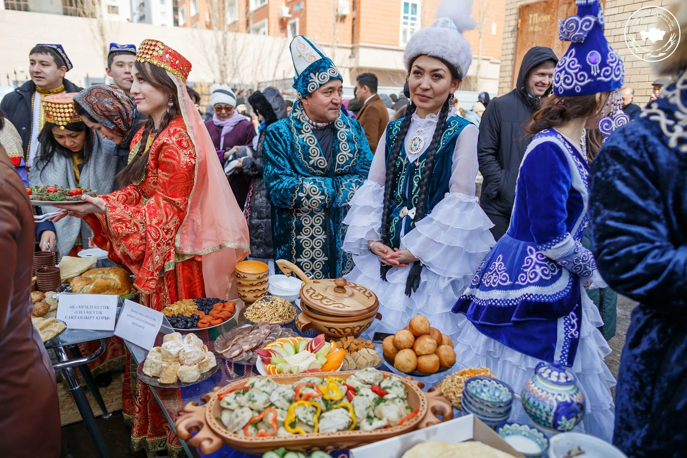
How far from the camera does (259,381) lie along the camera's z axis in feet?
4.21

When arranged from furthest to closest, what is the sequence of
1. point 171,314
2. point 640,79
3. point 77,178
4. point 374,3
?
point 374,3 > point 640,79 > point 77,178 > point 171,314

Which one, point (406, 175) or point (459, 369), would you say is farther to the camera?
point (406, 175)

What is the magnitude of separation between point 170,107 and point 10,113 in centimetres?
237

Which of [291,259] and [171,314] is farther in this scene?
[291,259]

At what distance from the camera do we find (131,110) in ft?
10.1

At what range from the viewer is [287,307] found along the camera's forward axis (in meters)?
2.00

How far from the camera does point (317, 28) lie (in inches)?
869

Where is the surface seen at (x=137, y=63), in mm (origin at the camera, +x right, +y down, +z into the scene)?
(-1072, -860, 2246)

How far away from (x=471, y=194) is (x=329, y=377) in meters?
1.23

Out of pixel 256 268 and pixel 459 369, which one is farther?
pixel 256 268

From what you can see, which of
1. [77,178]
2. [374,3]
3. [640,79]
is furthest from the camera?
[374,3]

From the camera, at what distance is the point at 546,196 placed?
161 cm

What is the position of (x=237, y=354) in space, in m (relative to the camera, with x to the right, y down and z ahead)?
(-0.40, 0.48, 1.65)

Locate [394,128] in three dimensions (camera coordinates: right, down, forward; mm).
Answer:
(278, -551, 2373)

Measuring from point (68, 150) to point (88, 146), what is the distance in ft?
0.43

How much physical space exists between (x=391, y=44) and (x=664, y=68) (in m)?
23.7

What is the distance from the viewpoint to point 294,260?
2920mm

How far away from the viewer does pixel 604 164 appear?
1026 millimetres

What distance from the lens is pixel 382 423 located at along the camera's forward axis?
1.15 meters

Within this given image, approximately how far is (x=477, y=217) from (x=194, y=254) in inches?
59.1

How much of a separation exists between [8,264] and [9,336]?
0.23m

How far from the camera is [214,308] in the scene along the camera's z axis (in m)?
2.03
